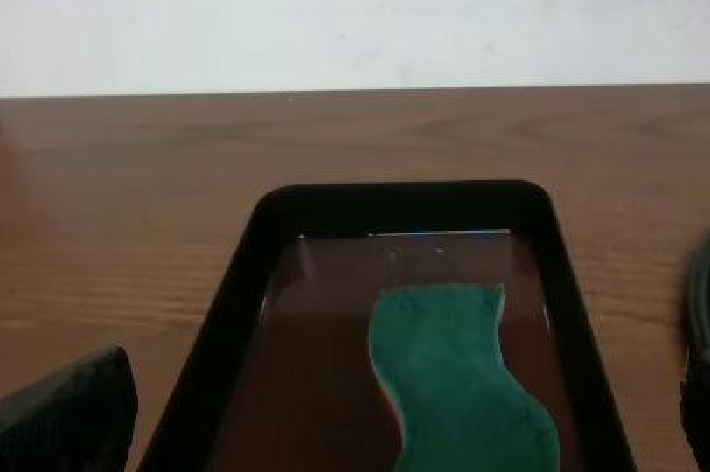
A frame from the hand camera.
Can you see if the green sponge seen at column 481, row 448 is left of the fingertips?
Nope.
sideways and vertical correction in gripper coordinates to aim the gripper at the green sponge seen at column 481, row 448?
Right by 2.9 centimetres / down by 12.3 centimetres.
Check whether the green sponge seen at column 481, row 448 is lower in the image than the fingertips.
Yep.
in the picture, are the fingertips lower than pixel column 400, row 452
Nope.
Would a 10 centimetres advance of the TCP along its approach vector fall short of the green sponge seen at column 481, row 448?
Nope.
